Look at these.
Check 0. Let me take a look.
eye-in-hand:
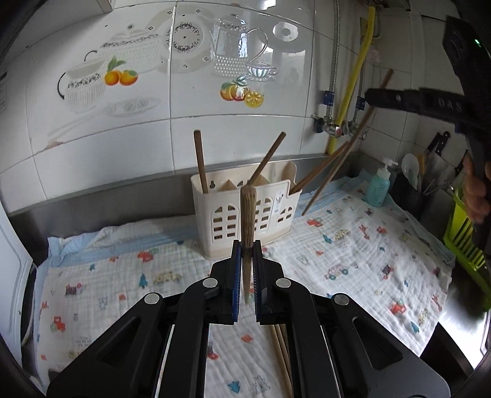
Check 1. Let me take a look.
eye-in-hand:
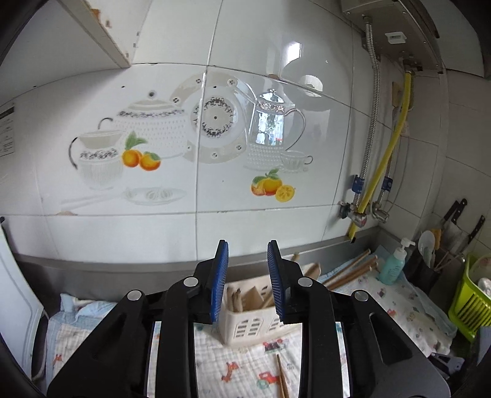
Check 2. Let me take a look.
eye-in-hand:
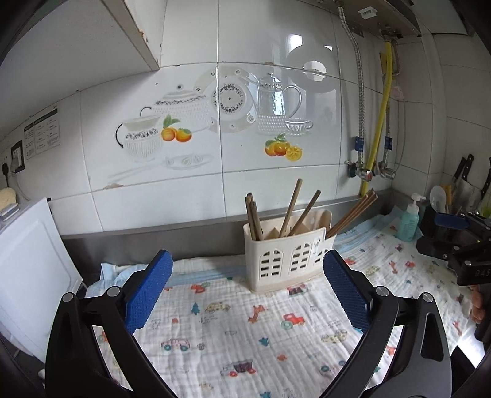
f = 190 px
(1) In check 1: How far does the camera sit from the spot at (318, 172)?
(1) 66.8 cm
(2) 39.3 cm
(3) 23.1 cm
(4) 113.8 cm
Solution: (2) 39.3 cm
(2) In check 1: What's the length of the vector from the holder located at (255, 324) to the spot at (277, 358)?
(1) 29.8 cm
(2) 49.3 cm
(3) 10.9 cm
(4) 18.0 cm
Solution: (3) 10.9 cm
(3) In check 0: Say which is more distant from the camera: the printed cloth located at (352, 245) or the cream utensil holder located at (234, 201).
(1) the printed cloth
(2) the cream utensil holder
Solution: (1) the printed cloth
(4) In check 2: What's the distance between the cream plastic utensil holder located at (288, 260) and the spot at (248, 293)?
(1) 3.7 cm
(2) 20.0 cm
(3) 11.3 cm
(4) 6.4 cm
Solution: (3) 11.3 cm
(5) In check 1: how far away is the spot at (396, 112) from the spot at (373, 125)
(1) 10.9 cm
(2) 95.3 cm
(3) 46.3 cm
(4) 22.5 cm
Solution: (4) 22.5 cm
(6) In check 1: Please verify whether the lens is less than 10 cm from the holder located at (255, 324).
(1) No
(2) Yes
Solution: (1) No
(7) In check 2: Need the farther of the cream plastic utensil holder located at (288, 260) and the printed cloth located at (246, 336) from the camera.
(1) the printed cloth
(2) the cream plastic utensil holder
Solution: (2) the cream plastic utensil holder
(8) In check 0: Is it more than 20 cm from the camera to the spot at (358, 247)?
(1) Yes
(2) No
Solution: (1) Yes
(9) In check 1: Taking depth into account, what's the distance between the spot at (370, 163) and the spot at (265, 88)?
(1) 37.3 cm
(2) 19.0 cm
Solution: (1) 37.3 cm
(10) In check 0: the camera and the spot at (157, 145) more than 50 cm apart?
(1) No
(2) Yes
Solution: (1) No
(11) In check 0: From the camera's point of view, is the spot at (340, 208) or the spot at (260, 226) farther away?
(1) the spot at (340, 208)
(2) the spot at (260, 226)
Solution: (1) the spot at (340, 208)
